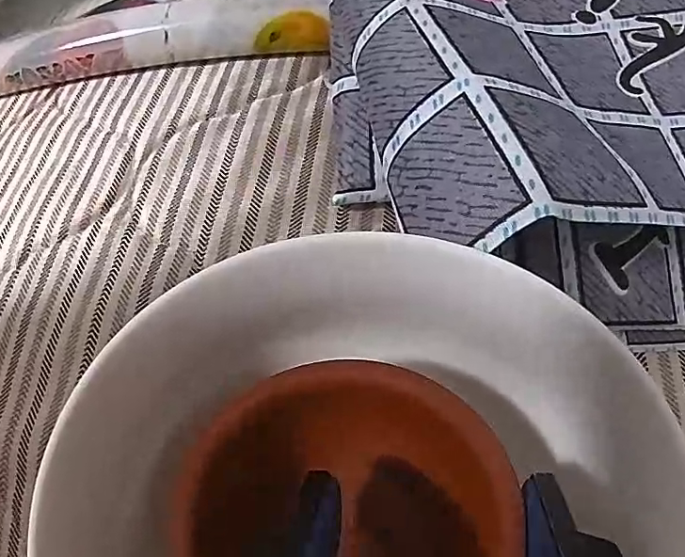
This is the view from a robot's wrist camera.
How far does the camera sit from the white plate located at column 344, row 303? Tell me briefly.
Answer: About 12.0 cm.
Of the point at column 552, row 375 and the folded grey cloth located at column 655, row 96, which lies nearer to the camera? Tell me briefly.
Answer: That's the point at column 552, row 375.
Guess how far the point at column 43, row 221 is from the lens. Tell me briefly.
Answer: The depth is 21.3 cm.
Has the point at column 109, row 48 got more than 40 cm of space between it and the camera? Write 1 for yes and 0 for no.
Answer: 0
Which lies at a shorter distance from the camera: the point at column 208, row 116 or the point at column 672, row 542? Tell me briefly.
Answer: the point at column 672, row 542
